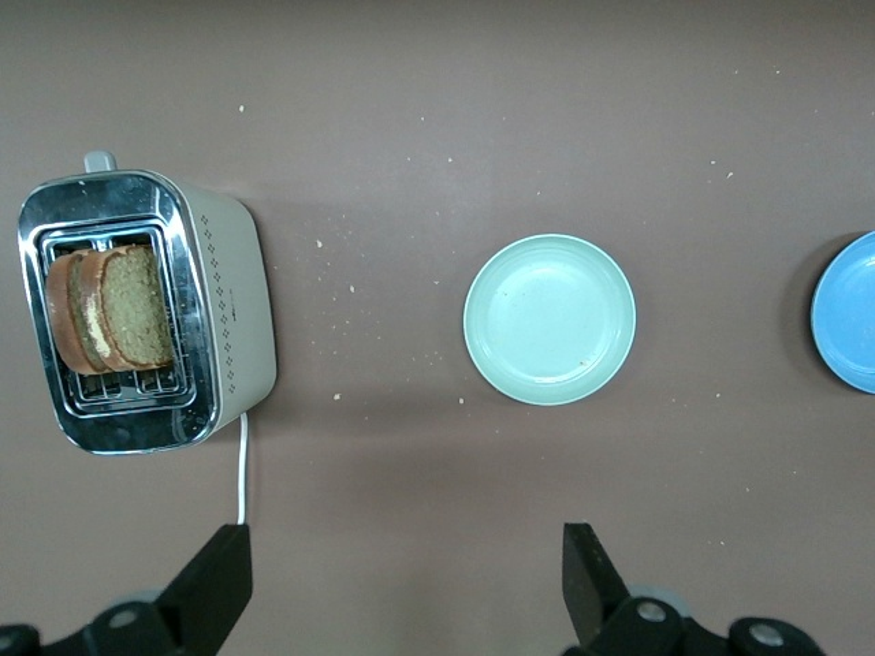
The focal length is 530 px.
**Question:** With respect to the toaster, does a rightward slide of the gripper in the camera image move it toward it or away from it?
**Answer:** away from it

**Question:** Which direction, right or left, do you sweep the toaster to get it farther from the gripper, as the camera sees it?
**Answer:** left

